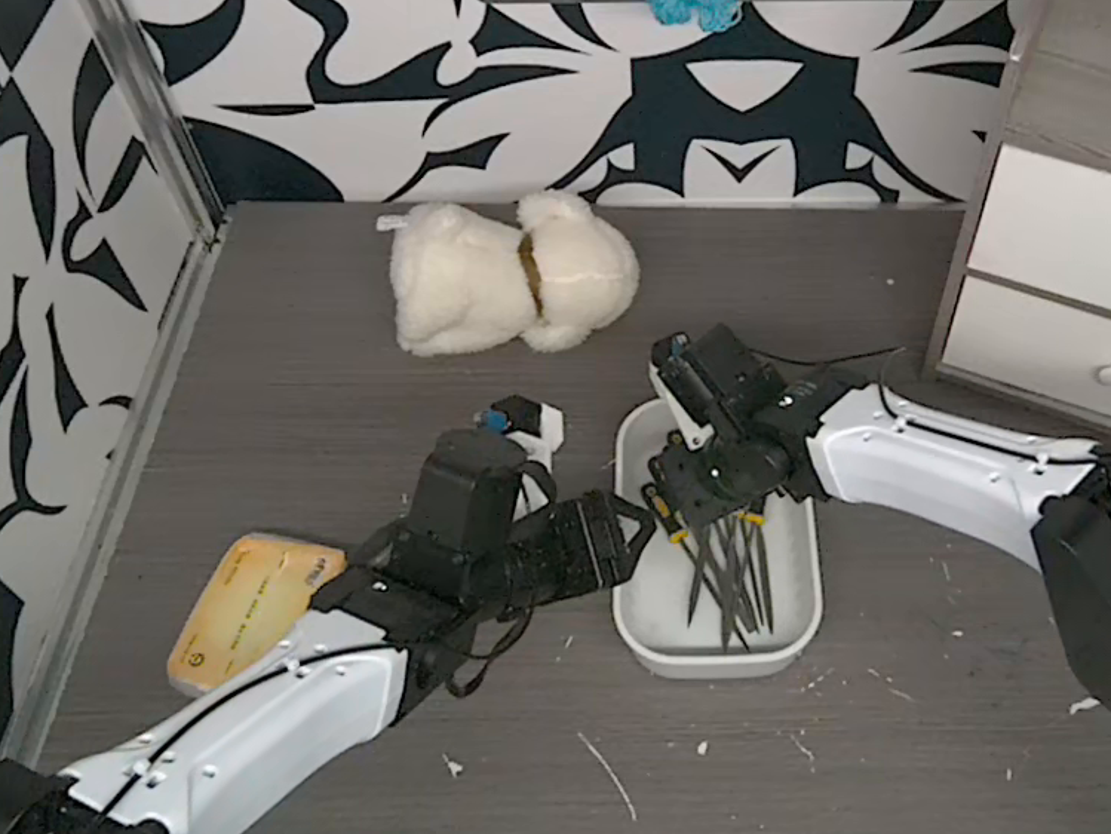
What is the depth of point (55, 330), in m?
0.995
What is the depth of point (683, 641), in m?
0.914
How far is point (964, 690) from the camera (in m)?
0.897
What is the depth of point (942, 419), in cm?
65.4
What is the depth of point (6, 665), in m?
0.922
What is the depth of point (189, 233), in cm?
125.4
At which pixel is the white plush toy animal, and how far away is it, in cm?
(463, 281), 101.0 cm
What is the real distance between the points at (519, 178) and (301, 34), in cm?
26.5
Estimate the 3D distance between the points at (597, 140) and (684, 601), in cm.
51.8
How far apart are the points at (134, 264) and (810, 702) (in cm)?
77.2
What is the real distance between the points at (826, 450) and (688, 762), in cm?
32.4
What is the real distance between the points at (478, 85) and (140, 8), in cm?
31.9
